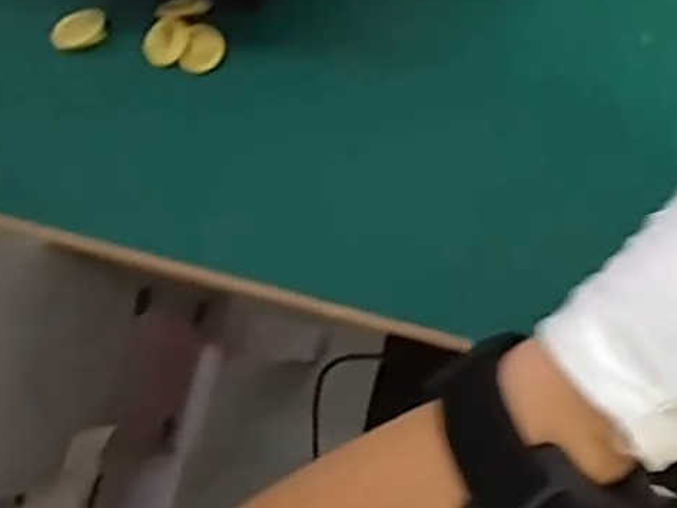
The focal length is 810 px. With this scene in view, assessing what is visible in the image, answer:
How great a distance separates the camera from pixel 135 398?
464mm

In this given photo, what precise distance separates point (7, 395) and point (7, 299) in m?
0.048

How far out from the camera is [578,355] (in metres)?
0.196

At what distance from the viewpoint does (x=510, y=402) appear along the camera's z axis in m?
0.209

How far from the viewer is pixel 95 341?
41.0cm

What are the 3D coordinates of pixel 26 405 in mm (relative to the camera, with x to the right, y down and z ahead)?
(-124, 60, 374)

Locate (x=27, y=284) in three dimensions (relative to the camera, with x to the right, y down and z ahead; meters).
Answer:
(-0.114, 0.009, 0.339)

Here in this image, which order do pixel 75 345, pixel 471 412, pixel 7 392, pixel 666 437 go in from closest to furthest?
pixel 666 437 → pixel 471 412 → pixel 7 392 → pixel 75 345

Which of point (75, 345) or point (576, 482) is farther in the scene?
point (75, 345)

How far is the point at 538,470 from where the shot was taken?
207 mm

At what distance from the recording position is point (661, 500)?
0.228m

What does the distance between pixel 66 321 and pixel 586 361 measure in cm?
25.2

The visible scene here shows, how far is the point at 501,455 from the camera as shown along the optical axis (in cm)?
21.2

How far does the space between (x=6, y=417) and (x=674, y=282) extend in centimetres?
28.1

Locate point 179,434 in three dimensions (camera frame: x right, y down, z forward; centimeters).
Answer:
(-9.0, 10.5, 52.9)

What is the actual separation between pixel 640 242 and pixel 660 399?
40 millimetres

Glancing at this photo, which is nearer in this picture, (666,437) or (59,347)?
(666,437)

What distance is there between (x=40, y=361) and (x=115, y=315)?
0.055 m

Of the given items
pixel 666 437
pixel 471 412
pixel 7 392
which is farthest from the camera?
pixel 7 392

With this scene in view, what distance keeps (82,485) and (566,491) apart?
29.2 centimetres

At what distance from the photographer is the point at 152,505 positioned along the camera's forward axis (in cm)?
55.2

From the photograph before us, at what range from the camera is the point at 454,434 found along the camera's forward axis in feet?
0.719

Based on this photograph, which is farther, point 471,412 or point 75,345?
point 75,345
